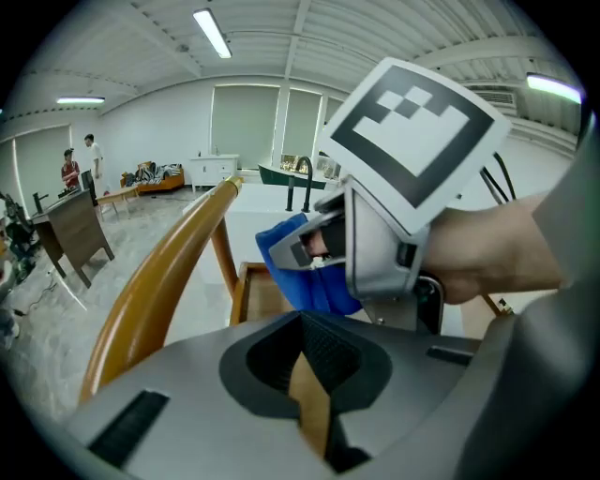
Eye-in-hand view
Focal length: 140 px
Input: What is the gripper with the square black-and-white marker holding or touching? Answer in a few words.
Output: A blue cloth
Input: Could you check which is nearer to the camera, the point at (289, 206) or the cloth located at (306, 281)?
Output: It looks like the cloth located at (306, 281) is nearer.
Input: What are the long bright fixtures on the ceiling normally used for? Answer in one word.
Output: Lighting
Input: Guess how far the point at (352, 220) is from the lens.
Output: That's 7.2 cm.
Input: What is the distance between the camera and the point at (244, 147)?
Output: About 295.6 cm from the camera.
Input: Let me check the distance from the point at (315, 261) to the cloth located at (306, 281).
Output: About 3.5 cm.
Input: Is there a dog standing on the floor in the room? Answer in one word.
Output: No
